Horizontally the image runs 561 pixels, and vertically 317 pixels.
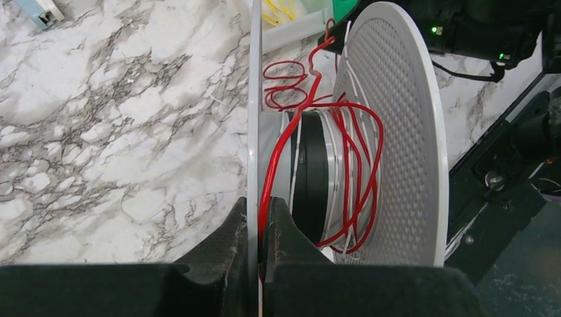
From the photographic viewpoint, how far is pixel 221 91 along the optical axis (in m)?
0.476

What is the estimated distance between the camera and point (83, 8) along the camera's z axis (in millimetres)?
480

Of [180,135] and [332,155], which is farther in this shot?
[180,135]

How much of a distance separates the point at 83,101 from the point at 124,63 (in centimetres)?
7.5

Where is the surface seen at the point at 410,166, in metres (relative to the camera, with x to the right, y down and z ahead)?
(0.051, 0.003, 0.131)

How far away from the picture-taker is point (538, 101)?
0.534 meters

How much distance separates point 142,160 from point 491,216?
49.6 cm

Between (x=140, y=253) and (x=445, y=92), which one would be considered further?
(x=445, y=92)

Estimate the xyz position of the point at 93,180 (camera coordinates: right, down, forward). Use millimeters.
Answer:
(-240, 29, 427)

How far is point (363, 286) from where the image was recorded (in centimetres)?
3.2

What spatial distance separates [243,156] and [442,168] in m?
0.363

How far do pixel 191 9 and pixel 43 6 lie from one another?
0.634ft

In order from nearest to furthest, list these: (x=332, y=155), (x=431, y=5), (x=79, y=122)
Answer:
(x=332, y=155), (x=431, y=5), (x=79, y=122)

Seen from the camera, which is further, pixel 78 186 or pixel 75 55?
pixel 75 55

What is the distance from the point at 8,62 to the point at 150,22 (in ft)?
0.640

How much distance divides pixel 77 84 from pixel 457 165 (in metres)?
0.552

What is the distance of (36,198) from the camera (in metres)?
0.413

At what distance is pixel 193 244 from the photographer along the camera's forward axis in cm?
42.5

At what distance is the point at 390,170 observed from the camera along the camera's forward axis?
147 millimetres

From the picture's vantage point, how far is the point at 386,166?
151 millimetres

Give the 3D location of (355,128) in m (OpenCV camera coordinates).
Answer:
(0.038, -0.015, 0.171)

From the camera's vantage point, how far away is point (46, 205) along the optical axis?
1.354ft

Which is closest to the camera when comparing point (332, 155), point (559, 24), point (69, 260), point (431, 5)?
point (332, 155)
